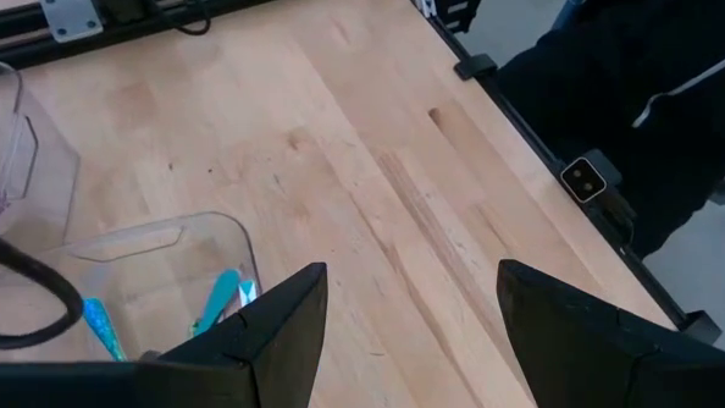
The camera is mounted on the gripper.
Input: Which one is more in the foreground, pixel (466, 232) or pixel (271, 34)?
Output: Pixel (466, 232)
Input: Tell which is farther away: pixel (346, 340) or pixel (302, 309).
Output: Pixel (346, 340)
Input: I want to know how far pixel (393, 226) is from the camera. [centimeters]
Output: Around 41.3 cm
